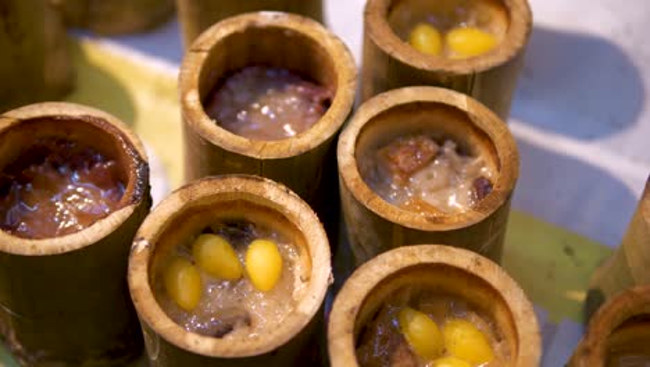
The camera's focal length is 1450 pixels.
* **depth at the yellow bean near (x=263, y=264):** 50.9 cm
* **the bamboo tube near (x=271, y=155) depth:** 52.6 cm
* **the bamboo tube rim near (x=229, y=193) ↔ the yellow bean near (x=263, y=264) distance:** 2.7 cm
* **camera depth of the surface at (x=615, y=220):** 62.5 cm
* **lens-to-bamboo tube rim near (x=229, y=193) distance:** 50.9 cm
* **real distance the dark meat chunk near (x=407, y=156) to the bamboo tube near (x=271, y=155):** 5.6 cm
